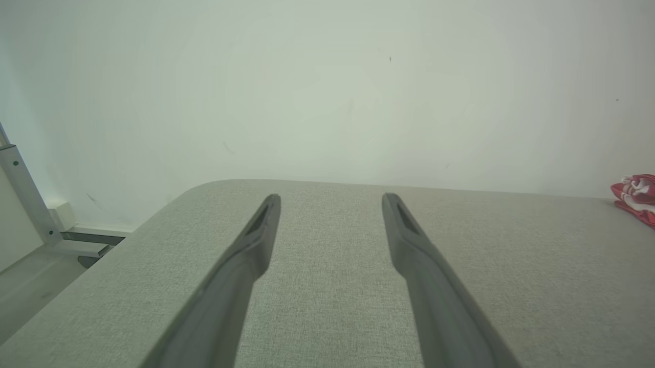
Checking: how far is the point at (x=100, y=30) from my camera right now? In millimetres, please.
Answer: 548 mm
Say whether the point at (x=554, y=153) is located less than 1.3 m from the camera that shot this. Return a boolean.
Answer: true
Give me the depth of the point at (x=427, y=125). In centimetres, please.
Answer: 61.6 cm
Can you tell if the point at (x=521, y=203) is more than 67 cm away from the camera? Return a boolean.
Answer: false
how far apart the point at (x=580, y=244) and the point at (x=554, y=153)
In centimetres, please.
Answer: 41.8 cm
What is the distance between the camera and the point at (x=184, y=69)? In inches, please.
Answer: 22.8 in
